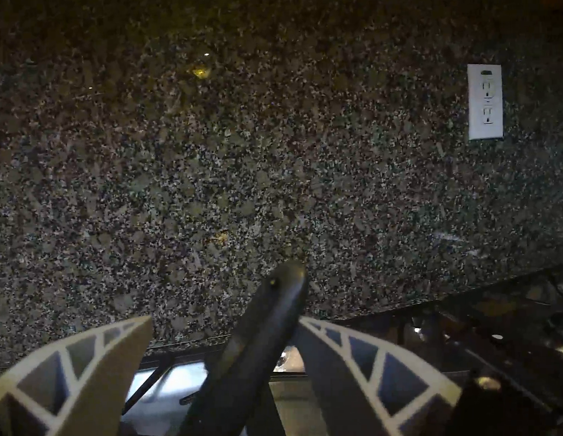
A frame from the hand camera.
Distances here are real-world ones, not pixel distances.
Question: What distance separates the point at (257, 218) from the point at (304, 157)?
Answer: Taking depth into account, the point at (257, 218) and the point at (304, 157) are 103 millimetres apart.

Question: Say the depth of the point at (502, 329).
Answer: The picture puts the point at (502, 329) at a depth of 438 millimetres.

Question: Which is further off, the point at (304, 157) or the point at (45, 164)?
Answer: Checking the point at (304, 157) against the point at (45, 164), the farther from the camera turns out to be the point at (304, 157).

Question: Which is the closer of the two, the point at (257, 218) or the point at (156, 91)?
Answer: Between the point at (257, 218) and the point at (156, 91), the one closer to the camera is the point at (156, 91).

Question: Along the viewing direction, how far away is the point at (116, 233)?
Answer: The picture puts the point at (116, 233) at a depth of 428 millimetres.

Question: Please determine how far apart the point at (116, 233) and the point at (156, 91) are.
Answer: From the point at (116, 233) to the point at (156, 91) it is 187 millimetres.

Question: From the camera, how far is the point at (420, 75)?
Answer: The estimated depth of the point at (420, 75) from the camera is 504 millimetres.

